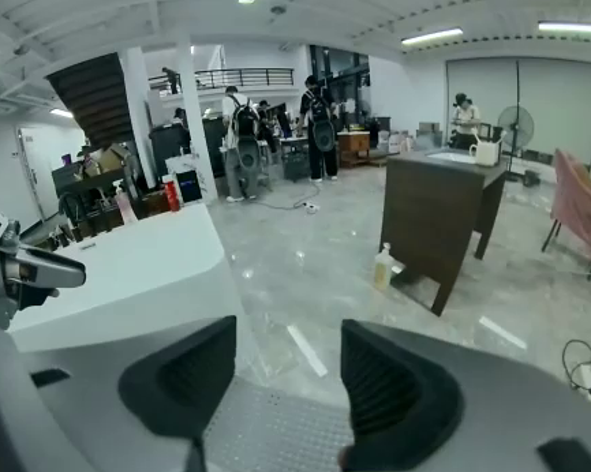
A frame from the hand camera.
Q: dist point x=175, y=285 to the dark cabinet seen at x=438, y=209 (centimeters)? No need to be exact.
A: 102 centimeters
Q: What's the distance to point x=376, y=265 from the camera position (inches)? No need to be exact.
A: 44 inches
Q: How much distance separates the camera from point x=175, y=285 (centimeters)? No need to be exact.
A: 53 centimeters
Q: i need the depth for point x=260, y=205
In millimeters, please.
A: 2667 millimeters
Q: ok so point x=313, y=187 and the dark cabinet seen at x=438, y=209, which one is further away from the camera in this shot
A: point x=313, y=187
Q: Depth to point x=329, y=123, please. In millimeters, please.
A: 2840 millimeters
